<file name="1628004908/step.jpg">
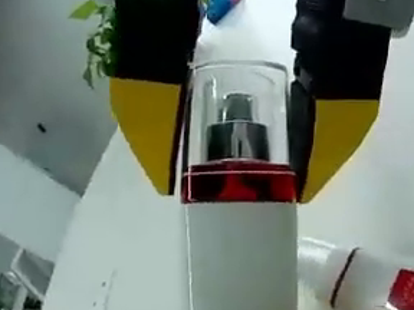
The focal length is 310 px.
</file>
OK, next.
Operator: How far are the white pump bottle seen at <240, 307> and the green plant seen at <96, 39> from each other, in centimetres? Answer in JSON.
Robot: {"value_cm": 79}
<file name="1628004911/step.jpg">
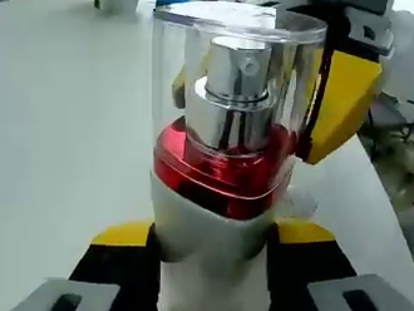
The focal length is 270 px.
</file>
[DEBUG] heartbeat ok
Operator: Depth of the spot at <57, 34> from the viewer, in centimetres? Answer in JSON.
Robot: {"value_cm": 48}
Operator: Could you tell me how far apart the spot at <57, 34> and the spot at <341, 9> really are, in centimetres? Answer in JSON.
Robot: {"value_cm": 58}
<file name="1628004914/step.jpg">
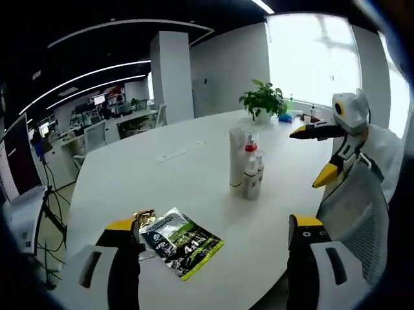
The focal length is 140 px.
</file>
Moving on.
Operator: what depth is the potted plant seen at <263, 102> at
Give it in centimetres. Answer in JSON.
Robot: {"value_cm": 92}
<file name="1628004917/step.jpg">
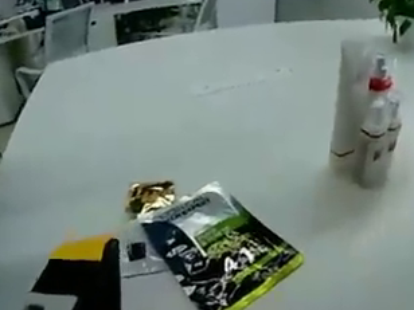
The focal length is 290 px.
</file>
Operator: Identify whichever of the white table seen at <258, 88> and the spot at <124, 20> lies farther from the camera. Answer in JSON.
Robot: {"value": "spot at <124, 20>"}
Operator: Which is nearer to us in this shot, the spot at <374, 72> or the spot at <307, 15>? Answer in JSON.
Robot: {"value": "spot at <374, 72>"}
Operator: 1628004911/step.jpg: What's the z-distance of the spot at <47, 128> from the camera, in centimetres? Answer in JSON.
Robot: {"value_cm": 25}
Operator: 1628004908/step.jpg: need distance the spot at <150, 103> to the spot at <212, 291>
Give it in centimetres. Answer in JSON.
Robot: {"value_cm": 6}
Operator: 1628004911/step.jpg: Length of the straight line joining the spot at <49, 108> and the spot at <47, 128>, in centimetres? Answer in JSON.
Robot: {"value_cm": 4}
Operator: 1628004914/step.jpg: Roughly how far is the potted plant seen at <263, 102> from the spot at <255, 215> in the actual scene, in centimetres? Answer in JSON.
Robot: {"value_cm": 88}
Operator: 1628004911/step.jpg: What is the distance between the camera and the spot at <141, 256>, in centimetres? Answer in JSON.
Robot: {"value_cm": 8}
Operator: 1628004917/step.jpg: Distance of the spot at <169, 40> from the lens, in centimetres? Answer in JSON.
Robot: {"value_cm": 106}
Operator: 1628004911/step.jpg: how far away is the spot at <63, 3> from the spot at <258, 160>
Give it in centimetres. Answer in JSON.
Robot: {"value_cm": 103}
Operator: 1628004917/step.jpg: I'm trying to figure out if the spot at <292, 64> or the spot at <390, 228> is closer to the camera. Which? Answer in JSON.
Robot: {"value": "spot at <390, 228>"}
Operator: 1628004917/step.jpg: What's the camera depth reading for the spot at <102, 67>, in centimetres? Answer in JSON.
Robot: {"value_cm": 86}
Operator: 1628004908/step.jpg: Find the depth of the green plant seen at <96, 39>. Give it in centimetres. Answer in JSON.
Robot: {"value_cm": 72}
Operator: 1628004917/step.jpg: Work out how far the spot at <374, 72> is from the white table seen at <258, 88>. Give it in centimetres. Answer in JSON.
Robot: {"value_cm": 34}
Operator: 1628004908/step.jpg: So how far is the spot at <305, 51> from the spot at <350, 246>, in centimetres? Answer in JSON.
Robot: {"value_cm": 10}
